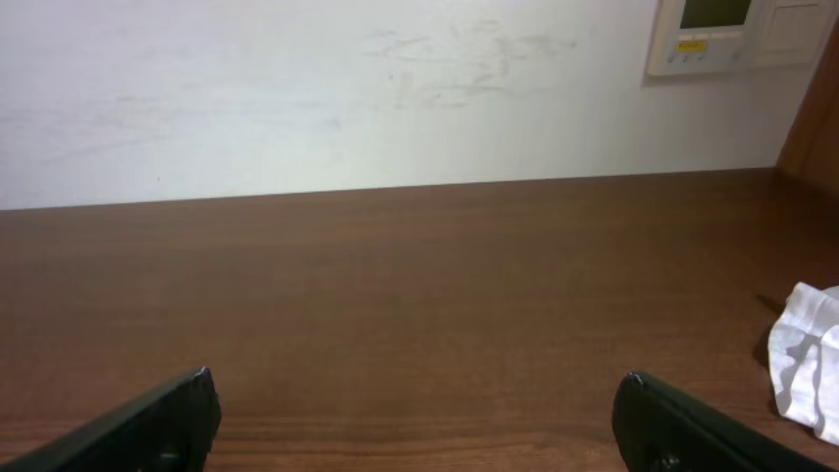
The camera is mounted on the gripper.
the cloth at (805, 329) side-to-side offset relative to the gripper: 30.9 cm to the right
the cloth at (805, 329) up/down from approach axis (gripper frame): 13.8 cm down
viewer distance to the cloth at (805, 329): 33.6 cm
